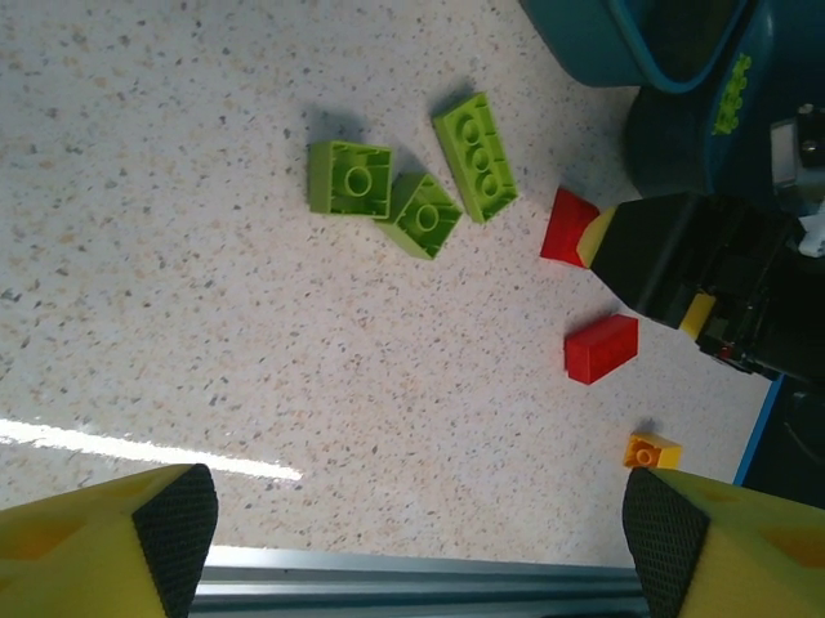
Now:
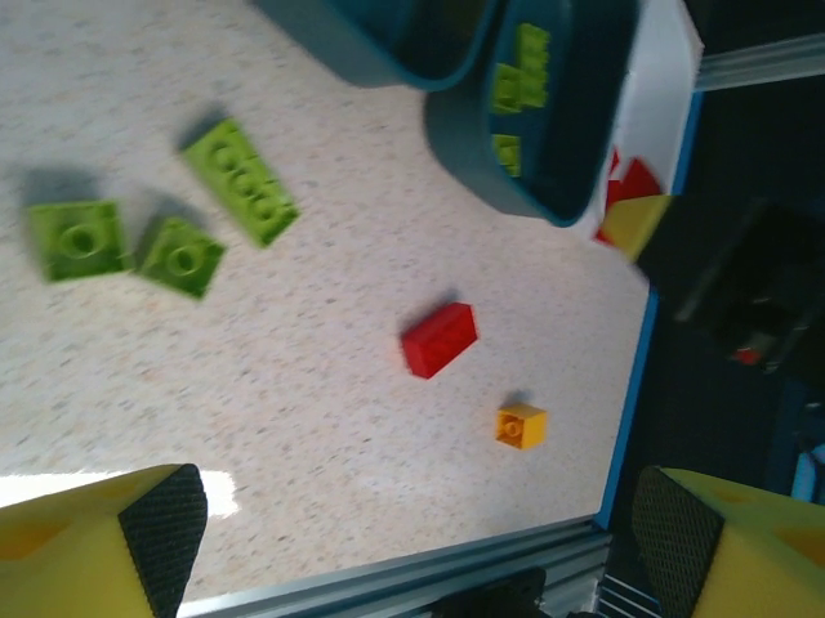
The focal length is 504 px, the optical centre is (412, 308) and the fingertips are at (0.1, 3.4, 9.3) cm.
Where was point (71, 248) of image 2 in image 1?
[348, 186]
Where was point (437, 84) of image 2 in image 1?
[678, 88]
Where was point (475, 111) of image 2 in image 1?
[696, 126]
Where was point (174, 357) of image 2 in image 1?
[387, 311]
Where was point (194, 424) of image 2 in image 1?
[388, 379]
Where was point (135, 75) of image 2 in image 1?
[414, 41]
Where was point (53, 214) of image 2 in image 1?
[340, 152]
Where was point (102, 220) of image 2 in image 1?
[373, 166]
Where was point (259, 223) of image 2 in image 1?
[482, 197]
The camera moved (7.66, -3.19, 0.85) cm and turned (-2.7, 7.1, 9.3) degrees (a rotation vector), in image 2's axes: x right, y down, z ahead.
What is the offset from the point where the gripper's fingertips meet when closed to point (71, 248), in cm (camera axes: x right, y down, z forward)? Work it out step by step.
Match in image 1: (348, 186)
Lens distortion: small
Without the rotation = (348, 186) rotated by (2.7, -7.1, -9.3) degrees = (260, 175)
Shift in x = 260 − 71 = 189 px
Pixels from centre = 260 − 412 = -152 px
Depth = (focal length × move right − pixels from centre × move ahead) ÷ shift = (504 × 7.66 − (-152) × 0.85) ÷ 189 = (3860.64 − (-129.2)) ÷ 189 = 3989.84 ÷ 189 = 21.1 cm
Right of the camera ≈ -14.5 cm
Down from the camera ≈ -2.5 cm
From the fingertips = (right, down, depth) − fingertips = (-14.5, -2.5, 21.1) − (0.1, 3.4, 9.3) = (-14.6, -5.9, 11.8) cm
Would the fingertips close on that exact spot? no
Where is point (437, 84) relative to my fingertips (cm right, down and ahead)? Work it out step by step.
Match in image 1: (678, 88)
Lens distortion: small
Without the rotation = (678, 88) rotated by (2.7, -7.1, -9.3) degrees = (569, 37)
Shift in x = 569 − 437 = 132 px
Pixels from centre = 569 − 412 = 157 px
Depth = (focal length × move right − pixels from centre × move ahead) ÷ shift = (504 × 7.66 − 157 × 0.85) ÷ 132 = (3860.64 − 133.45) ÷ 132 = 3727.19 ÷ 132 = 28.2 cm
Right of the camera = (x − centre x) × depth ÷ focal length = (437 − 412) × 28.2 ÷ 504 = 1.4 cm
Down from the camera = (y − centre y) × depth ÷ focal length = (84 − 308) × 28.2 ÷ 504 = -12.5 cm
From the fingertips = (right, down, depth) − fingertips = (1.4, -12.5, 28.2) − (0.1, 3.4, 9.3) = (1.3, -15.9, 18.9) cm
Would the fingertips close on that exact spot? no
